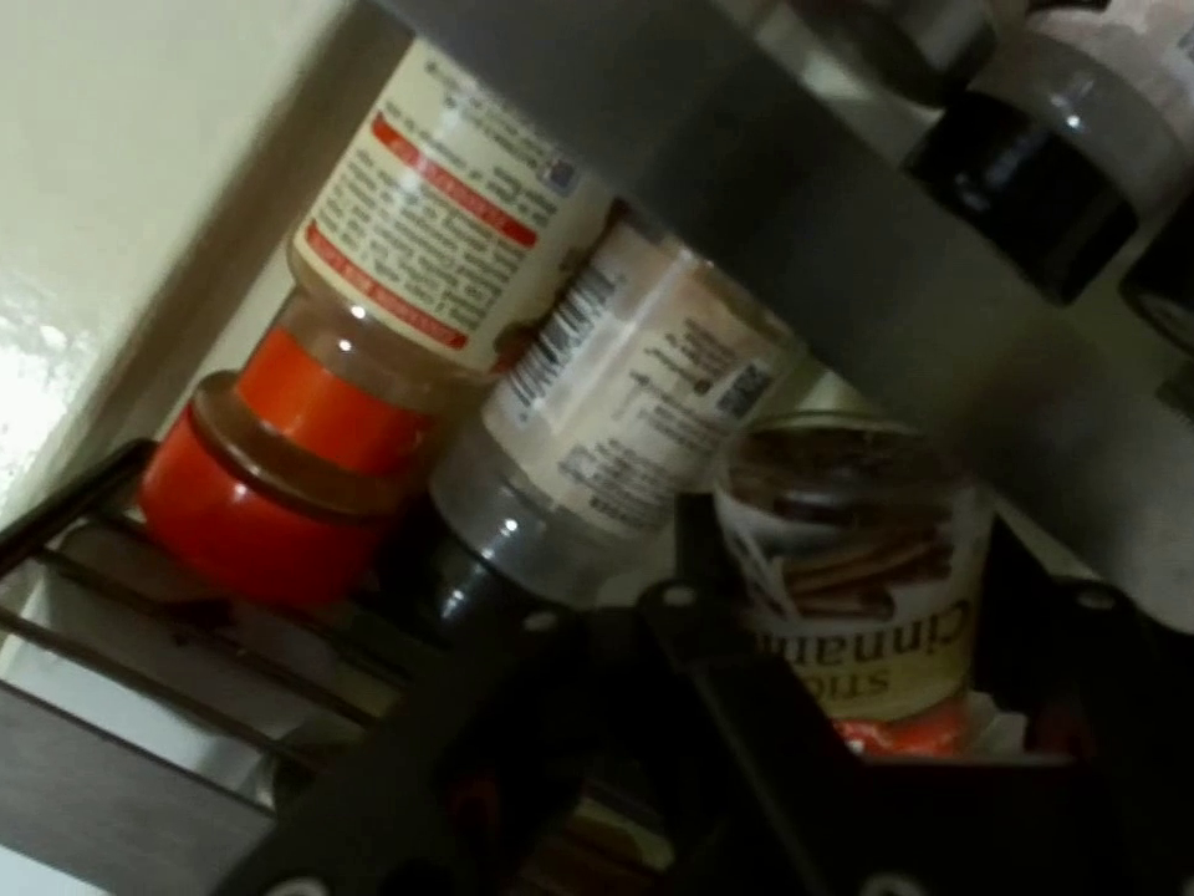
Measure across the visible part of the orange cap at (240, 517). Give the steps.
Physical size ≈ 4.2 cm
Edges: (149, 467), (358, 583)
Size in the image = √((358 − 149)² + (583 − 467)²) = 239 px
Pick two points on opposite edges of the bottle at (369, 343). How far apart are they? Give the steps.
Physical size ≈ 3.6 cm
Edges: (291, 294), (471, 407)
Size in the image = √((471 − 291)² + (407 − 294)²) = 213 px
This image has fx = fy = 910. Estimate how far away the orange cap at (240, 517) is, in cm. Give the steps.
Distance from the camera = focal length × physical size / size in the image = 910 × 4.2 / 239 = 16.0 cm
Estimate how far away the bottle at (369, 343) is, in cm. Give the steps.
Distance from the camera = focal length × physical size / size in the image = 910 × 3.6 / 213 = 15.4 cm
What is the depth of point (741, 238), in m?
0.115
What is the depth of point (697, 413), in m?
0.160
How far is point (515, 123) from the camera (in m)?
0.142
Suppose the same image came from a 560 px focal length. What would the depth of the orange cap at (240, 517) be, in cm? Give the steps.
Distance from the camera = focal length × physical size / size in the image = 560 × 4.2 / 239 = 9.8 cm
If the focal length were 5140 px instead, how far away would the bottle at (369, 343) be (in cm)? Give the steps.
Distance from the camera = focal length × physical size / size in the image = 5140 × 3.6 / 213 = 86.9 cm
